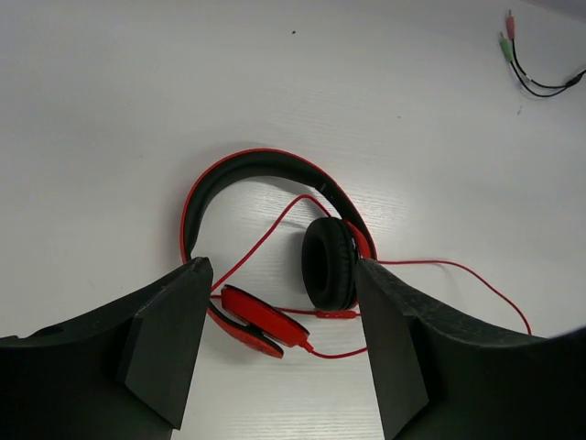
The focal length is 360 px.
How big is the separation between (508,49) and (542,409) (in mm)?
627

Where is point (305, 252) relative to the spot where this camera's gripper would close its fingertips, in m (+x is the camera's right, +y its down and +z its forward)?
(0.016, 0.011, 0.208)

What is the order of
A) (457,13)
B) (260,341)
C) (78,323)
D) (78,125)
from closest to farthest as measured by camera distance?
(78,323) < (260,341) < (78,125) < (457,13)

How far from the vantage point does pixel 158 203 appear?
346 millimetres

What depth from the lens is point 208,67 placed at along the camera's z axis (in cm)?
38.3

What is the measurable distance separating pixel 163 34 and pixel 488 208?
17.37 inches

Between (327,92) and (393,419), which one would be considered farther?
(327,92)

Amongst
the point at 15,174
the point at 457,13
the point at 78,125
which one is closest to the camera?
the point at 15,174

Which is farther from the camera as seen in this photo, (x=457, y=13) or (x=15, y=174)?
(x=457, y=13)

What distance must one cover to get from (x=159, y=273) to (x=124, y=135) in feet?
0.46

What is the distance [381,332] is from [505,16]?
625 mm

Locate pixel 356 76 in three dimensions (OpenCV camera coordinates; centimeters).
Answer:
(7.5, -18.2, 43.8)

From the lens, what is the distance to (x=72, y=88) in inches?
13.37

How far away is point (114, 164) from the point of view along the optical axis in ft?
1.11

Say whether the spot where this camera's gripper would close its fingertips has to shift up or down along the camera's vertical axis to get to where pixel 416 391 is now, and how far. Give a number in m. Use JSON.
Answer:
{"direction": "down", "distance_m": 0.020}

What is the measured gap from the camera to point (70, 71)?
0.34 meters

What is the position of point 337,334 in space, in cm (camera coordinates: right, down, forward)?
(4.4, 11.5, 37.8)

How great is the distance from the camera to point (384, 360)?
4.13 inches

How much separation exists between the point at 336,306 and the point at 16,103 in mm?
344

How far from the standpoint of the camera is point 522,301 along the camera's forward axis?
458 mm

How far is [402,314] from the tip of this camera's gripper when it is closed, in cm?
7.1

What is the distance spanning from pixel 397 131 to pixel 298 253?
201 millimetres

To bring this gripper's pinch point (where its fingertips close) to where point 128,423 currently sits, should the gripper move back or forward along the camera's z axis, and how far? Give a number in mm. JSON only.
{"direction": "back", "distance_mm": 70}

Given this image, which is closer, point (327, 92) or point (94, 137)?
point (94, 137)

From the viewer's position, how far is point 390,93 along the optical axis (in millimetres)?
449

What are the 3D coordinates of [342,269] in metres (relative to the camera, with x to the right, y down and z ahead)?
(0.040, 0.037, 0.304)

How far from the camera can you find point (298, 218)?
0.39 meters
